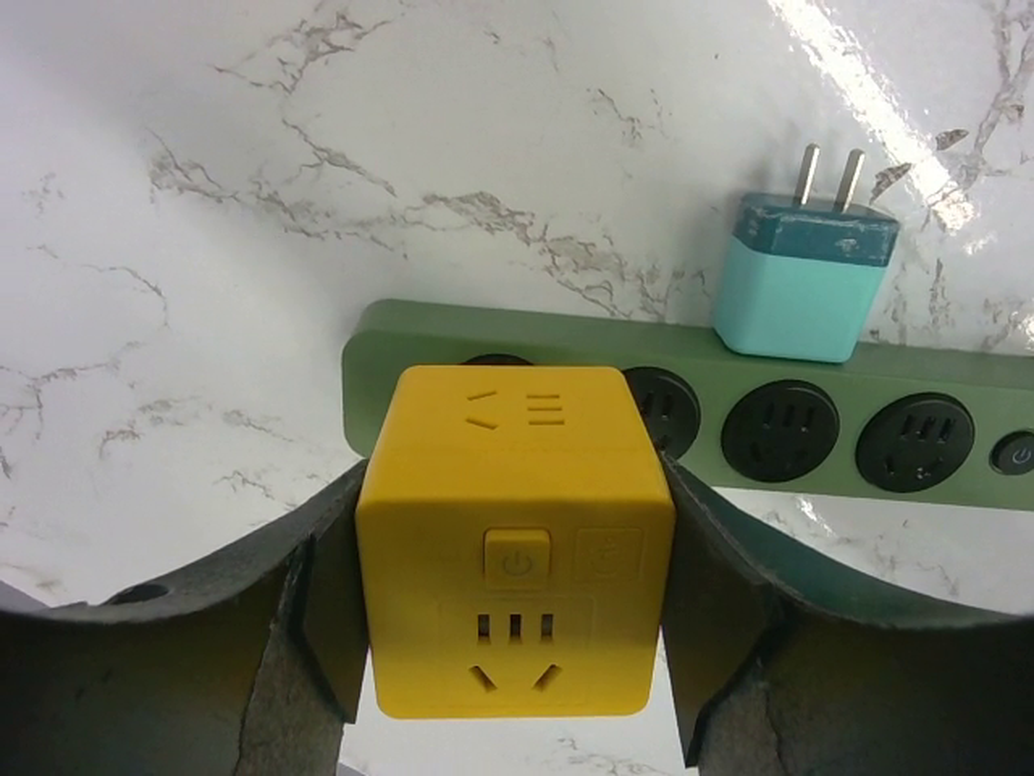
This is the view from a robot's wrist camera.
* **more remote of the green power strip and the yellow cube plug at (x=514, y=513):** The green power strip
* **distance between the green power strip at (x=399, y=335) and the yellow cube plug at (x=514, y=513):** 0.09 m
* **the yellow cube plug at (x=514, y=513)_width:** 0.06 m
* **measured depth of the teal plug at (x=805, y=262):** 0.18 m
